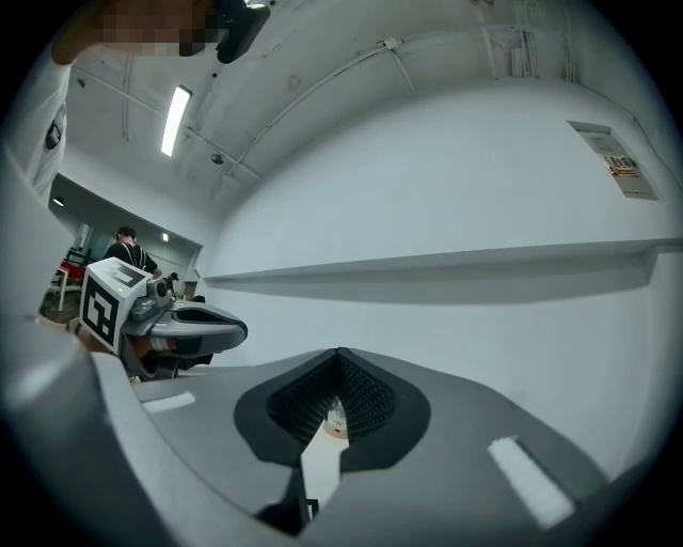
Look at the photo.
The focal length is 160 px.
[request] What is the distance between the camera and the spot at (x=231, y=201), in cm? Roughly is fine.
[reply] I'd estimate 290 centimetres.
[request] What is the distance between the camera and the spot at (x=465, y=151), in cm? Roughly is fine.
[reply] I'd estimate 54 centimetres.
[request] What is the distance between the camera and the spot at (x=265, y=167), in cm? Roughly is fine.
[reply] I'd estimate 207 centimetres.
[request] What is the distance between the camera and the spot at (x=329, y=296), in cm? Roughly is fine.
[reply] I'd estimate 93 centimetres.
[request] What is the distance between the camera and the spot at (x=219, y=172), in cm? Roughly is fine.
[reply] I'd estimate 229 centimetres.
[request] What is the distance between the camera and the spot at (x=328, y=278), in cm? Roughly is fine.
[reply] I'd estimate 97 centimetres.
